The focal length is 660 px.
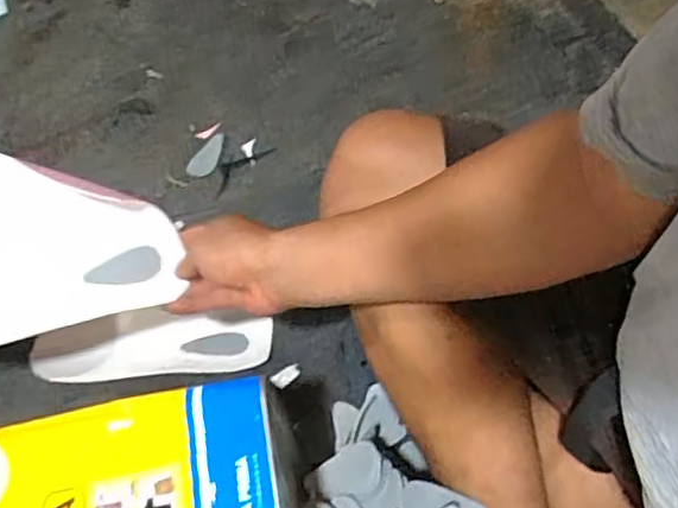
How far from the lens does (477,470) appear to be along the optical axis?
0.50 metres

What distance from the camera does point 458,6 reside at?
3.031 feet

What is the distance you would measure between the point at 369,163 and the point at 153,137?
46.6cm

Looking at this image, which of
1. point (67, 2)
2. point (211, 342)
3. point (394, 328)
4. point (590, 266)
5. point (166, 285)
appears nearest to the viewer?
point (590, 266)

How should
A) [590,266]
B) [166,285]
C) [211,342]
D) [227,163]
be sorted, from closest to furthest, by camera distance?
[590,266], [166,285], [211,342], [227,163]

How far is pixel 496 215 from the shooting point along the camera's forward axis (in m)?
0.41

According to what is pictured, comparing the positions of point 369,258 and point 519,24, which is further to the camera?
point 519,24

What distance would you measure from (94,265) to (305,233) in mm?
220

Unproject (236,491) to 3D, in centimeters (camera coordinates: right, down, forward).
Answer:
(-6.2, 14.5, 39.9)

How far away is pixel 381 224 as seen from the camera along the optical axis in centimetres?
44.0

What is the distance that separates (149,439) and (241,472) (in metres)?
0.07

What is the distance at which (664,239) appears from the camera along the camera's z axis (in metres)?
0.35

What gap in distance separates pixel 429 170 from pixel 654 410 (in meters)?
0.22

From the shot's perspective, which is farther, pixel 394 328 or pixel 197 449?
pixel 394 328

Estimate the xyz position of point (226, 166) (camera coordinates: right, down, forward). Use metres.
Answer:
(-0.143, -0.110, 0.823)

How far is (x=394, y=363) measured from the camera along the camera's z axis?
1.682 feet

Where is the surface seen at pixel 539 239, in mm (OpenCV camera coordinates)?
(122, -9, 402)

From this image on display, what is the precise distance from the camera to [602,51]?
33.87 inches

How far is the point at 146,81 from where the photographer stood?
36.49 inches

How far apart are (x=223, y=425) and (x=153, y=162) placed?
1.609ft

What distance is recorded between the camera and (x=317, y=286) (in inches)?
18.37

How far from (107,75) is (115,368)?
18.65 inches

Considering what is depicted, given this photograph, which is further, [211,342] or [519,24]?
[519,24]
